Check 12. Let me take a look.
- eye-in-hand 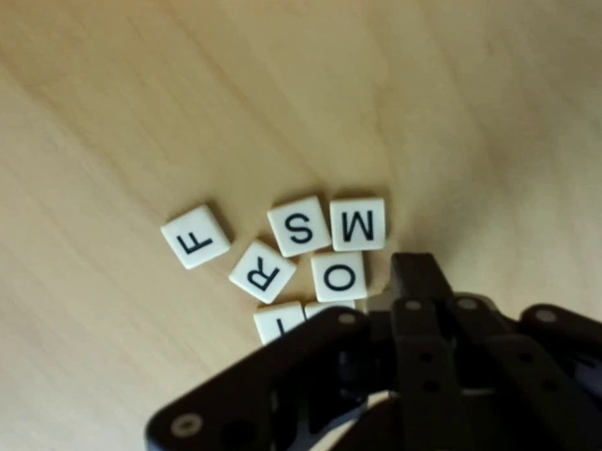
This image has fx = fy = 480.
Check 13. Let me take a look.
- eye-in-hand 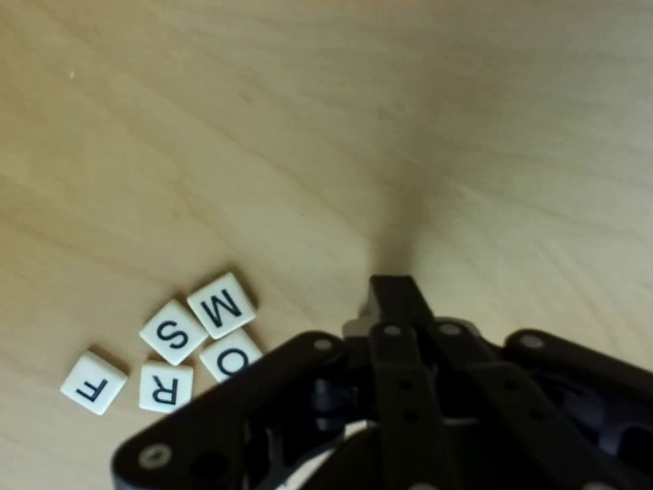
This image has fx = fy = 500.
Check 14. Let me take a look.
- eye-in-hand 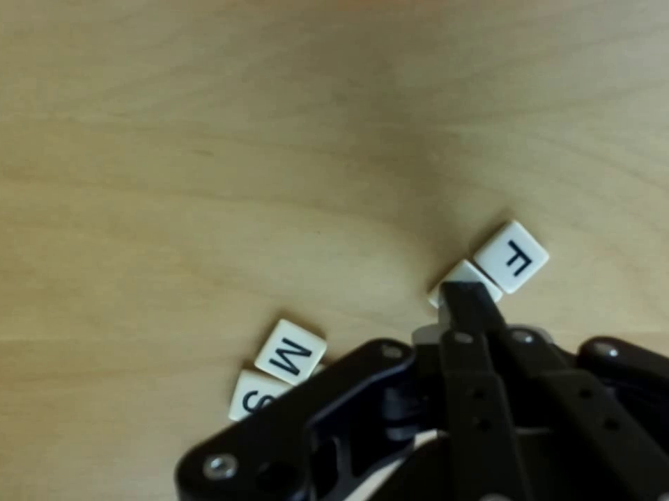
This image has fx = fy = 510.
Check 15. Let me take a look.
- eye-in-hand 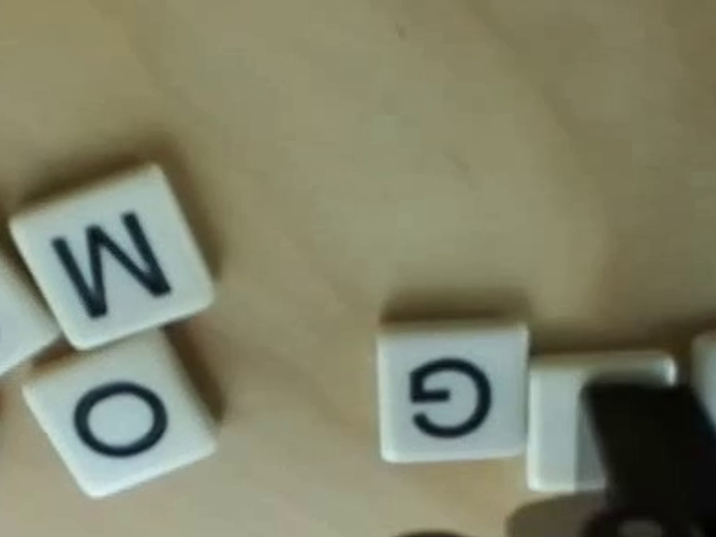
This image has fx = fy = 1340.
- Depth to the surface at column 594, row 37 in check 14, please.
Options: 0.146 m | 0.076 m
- 0.146 m
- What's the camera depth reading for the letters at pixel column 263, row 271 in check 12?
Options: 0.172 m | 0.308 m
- 0.172 m
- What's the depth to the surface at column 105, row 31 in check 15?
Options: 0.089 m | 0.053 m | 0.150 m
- 0.150 m
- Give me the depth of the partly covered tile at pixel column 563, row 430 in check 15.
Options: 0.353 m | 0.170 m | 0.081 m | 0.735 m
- 0.170 m
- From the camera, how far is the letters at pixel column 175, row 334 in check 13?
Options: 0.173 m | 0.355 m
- 0.173 m
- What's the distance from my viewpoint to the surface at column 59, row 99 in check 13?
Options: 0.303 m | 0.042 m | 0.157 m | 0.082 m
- 0.157 m
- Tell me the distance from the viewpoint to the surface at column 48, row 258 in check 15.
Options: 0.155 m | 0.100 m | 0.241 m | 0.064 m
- 0.155 m
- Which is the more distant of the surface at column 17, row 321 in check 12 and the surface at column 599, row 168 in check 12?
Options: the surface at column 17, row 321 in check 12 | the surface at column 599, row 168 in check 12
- the surface at column 17, row 321 in check 12
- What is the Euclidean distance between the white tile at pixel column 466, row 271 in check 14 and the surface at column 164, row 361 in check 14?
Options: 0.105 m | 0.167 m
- 0.105 m
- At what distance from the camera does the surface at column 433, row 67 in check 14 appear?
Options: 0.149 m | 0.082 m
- 0.149 m
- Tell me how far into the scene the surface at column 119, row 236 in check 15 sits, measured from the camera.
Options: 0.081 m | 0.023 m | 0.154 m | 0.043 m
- 0.154 m
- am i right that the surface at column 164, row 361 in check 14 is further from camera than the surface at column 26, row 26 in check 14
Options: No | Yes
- Yes
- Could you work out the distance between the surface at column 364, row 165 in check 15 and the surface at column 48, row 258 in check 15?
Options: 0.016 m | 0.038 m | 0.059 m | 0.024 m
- 0.038 m
